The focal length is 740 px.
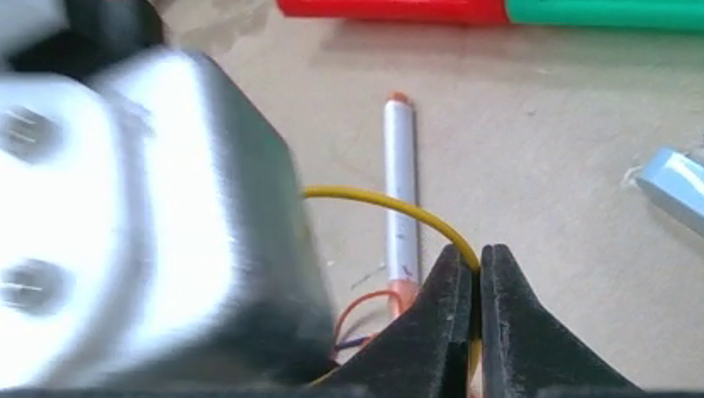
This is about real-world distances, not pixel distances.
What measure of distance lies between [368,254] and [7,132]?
0.24 m

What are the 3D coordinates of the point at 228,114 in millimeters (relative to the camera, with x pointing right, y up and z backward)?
(-15, 10, -94)

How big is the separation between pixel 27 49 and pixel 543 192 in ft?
0.75

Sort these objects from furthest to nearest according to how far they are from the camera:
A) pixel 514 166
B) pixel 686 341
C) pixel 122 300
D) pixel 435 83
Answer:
pixel 435 83 → pixel 514 166 → pixel 686 341 → pixel 122 300

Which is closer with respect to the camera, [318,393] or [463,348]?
[318,393]

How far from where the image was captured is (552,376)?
79mm

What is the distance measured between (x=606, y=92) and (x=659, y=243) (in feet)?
0.24

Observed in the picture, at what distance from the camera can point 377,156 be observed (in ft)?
1.11

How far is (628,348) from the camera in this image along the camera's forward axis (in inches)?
9.87

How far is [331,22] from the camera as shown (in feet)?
1.28

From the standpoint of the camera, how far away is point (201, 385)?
0.281 ft

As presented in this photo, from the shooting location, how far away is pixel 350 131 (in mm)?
353

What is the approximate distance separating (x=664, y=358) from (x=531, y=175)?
92 mm

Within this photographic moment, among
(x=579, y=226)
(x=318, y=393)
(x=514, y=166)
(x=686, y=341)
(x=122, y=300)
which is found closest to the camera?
(x=318, y=393)

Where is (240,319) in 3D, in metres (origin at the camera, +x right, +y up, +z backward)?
(-0.011, -0.012, -0.079)

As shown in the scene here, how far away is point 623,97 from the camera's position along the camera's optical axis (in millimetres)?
294

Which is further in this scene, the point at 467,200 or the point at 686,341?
the point at 467,200

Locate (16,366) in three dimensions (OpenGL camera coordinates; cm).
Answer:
(-3.2, -1.6, -7.8)

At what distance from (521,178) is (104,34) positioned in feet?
0.74

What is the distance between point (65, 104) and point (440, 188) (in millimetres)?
238

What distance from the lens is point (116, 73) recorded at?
0.307ft

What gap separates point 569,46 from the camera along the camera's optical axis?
1.042 ft

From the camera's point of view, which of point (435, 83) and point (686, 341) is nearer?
point (686, 341)
